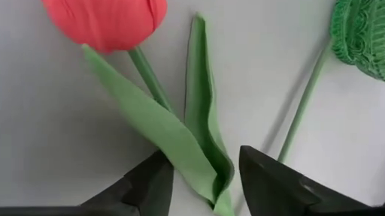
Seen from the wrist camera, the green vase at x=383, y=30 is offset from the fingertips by 3.3 inches to the right.
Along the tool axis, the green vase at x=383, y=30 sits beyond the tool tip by 0.9 inches.
